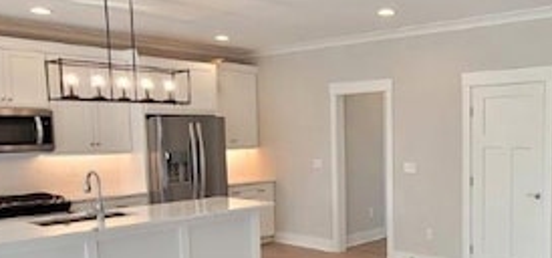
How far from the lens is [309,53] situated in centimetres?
691

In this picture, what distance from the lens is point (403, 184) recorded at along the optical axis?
5911 mm

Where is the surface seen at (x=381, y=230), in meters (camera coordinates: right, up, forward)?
(1.46, -1.40, 7.45)

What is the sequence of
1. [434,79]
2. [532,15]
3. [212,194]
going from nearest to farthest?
[532,15]
[434,79]
[212,194]

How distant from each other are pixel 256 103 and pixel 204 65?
891 millimetres

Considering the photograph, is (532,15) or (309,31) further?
(309,31)

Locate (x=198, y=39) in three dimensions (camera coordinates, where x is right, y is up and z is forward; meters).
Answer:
(-0.81, 1.00, 6.88)

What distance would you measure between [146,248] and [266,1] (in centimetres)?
221

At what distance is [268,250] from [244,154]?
4.65 feet

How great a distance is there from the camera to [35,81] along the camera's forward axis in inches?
238

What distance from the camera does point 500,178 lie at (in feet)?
16.4

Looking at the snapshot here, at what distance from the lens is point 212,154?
678 cm

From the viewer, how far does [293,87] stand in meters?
7.15

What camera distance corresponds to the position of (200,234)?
4945 millimetres

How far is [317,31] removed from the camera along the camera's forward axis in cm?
609

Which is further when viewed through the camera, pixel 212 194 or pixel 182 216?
pixel 212 194

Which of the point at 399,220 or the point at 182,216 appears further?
the point at 399,220

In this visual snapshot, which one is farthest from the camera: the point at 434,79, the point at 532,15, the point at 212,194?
the point at 212,194

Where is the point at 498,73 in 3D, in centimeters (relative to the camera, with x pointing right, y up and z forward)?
(208, 54, 495)

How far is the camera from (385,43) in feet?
19.7

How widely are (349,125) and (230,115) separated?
149 centimetres

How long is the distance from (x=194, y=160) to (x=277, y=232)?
1.61m

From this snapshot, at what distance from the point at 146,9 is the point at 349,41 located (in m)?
2.18
